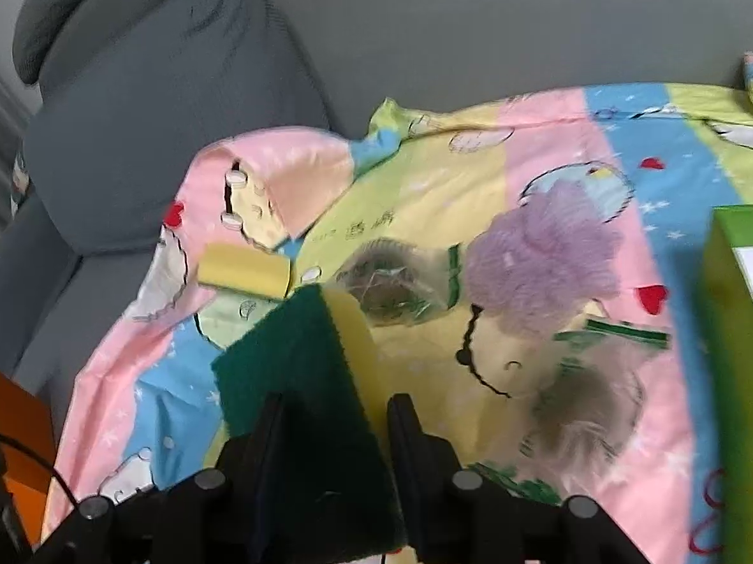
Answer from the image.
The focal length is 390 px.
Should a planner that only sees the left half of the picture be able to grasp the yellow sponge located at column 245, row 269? yes
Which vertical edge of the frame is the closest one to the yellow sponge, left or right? left
